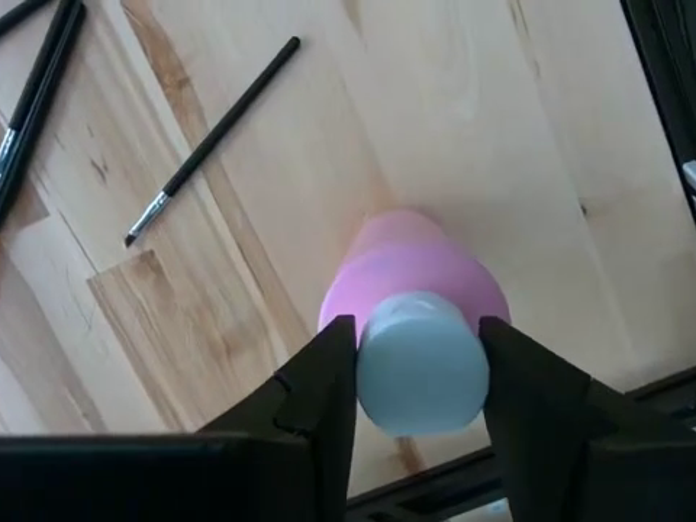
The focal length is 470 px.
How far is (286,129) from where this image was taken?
0.249m

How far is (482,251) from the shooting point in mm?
253

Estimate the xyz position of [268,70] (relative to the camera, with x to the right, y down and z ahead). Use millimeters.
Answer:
(-40, -98, 243)

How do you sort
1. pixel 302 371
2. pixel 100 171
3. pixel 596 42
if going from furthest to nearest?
pixel 100 171, pixel 596 42, pixel 302 371

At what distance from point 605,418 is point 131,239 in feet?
0.838

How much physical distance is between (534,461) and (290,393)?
39mm

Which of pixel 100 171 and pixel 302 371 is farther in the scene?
pixel 100 171

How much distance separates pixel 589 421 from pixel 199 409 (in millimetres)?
254

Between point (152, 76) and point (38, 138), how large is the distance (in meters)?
0.071

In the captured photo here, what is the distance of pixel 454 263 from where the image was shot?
12.1 cm

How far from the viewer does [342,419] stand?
86 millimetres

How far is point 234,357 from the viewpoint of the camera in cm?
27.0

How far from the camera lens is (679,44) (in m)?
0.227

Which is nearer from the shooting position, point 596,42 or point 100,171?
point 596,42

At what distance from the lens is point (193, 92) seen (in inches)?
9.82

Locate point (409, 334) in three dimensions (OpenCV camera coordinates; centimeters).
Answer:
(1.2, 1.4, 9.1)

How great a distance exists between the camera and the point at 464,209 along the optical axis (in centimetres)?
25.0

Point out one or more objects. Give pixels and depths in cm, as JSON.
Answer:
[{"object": "pink bottle", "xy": [412, 297], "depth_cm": 10.3}, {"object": "single brush", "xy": [210, 141], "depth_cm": 25.0}]
